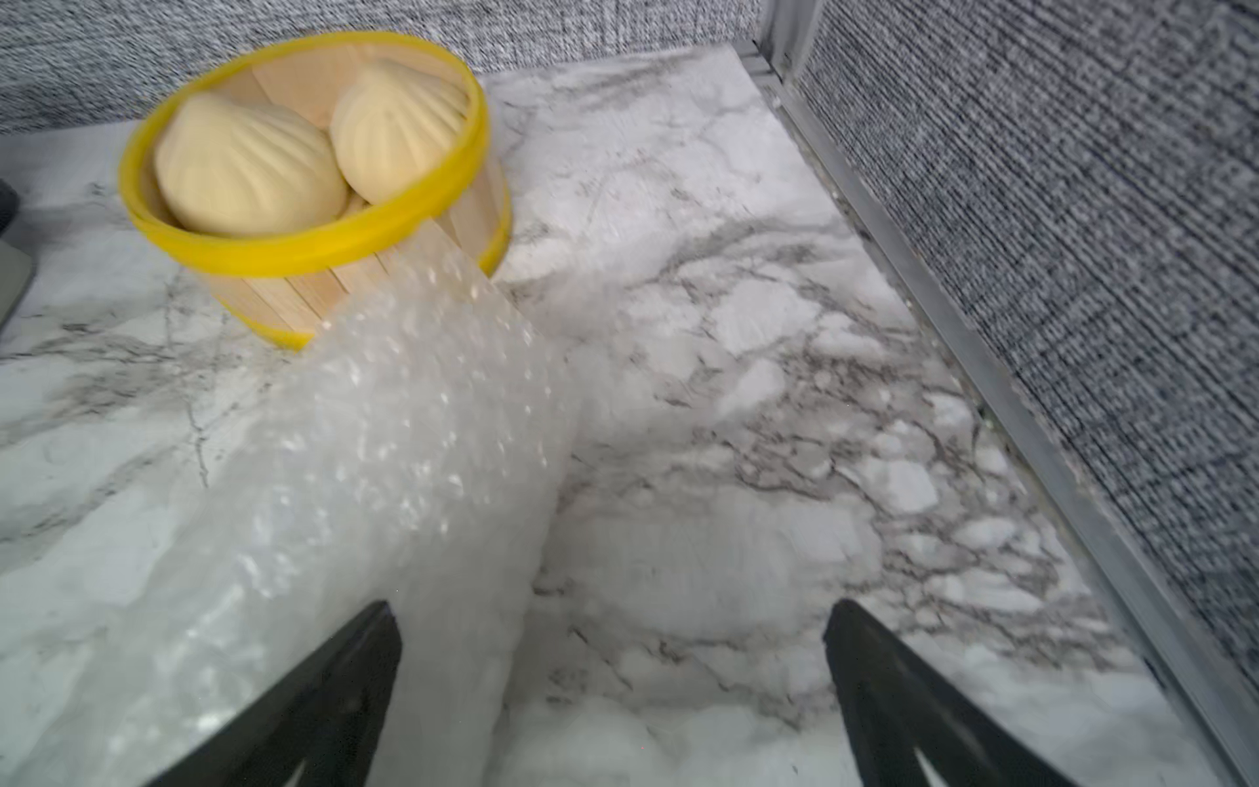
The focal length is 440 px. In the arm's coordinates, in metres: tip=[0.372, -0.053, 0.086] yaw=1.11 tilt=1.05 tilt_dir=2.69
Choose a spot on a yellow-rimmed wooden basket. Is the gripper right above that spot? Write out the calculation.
Yellow-rimmed wooden basket: pixel (306, 247)
Going straight down, the gripper lands at: (617, 658)
Gap right in the picture ≈ -0.123 m
Gap up in the picture ≈ 0.124 m
Picture right, in the arm's axes = (cos(yaw), sin(yaw)) = (cos(1.11), sin(1.11)) = (0.445, 0.896)
Picture up, in the arm's axes = (-sin(yaw), cos(yaw)) = (-0.896, 0.445)
Move = gap right × picture right + gap up × picture up = -0.123 × (0.445, 0.896) + 0.124 × (-0.896, 0.445) = (-0.166, -0.055) m
New position = tip + move = (0.372, -0.053) + (-0.166, -0.055) = (0.206, -0.108) m
Length of the move = √((-0.166)² + (-0.055)²) = 0.175 m
Lined up (within 0.02 m)? 0.175 ≥ 0.02, so no
